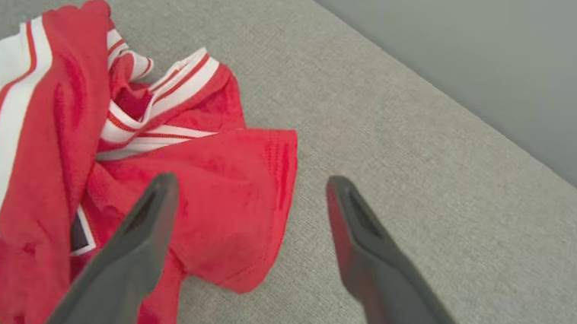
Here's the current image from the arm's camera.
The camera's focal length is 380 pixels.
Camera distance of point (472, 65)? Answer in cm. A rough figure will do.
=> About 48 centimeters.
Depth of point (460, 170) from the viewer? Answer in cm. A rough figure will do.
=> That's 31 centimeters.
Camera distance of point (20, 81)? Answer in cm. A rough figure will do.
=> Maybe 16 centimeters.
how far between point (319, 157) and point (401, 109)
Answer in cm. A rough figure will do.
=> Close to 9 centimeters.
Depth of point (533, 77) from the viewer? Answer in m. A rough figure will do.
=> Its depth is about 0.45 meters.
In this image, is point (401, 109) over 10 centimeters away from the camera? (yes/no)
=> yes
